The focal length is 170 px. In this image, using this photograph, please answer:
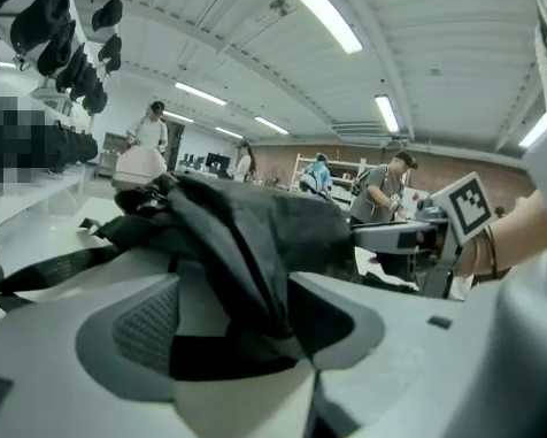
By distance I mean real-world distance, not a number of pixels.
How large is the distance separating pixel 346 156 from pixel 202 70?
158.03 inches

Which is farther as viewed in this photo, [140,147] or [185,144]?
[185,144]

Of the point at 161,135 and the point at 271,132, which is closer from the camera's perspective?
the point at 161,135

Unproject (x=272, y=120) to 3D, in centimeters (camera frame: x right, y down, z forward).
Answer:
(6.2, -275.7, 439.2)

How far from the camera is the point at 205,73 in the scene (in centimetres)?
257.1

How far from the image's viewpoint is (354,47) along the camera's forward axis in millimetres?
1245

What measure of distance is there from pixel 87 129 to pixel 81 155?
0.305 metres

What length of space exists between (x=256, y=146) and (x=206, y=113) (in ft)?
6.455

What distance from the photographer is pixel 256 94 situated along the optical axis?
3.321 metres

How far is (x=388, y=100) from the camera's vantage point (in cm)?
203.4

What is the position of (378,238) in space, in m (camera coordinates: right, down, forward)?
(0.120, 0.025, 0.192)

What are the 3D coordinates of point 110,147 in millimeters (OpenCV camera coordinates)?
(-4171, -1731, 3013)

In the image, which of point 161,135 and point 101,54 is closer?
point 101,54

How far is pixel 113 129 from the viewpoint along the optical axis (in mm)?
2859

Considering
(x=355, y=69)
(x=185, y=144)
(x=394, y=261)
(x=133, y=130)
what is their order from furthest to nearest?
(x=185, y=144)
(x=355, y=69)
(x=133, y=130)
(x=394, y=261)

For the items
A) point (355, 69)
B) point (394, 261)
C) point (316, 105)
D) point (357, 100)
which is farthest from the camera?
point (316, 105)

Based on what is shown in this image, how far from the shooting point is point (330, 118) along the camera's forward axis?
398.5 cm

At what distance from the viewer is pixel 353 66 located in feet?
6.298

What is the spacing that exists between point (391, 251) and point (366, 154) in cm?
475.6

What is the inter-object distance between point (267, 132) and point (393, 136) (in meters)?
3.486

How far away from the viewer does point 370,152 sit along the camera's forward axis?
399.9cm

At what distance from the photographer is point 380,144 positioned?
3.742 metres

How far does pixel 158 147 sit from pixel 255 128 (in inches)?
141.57
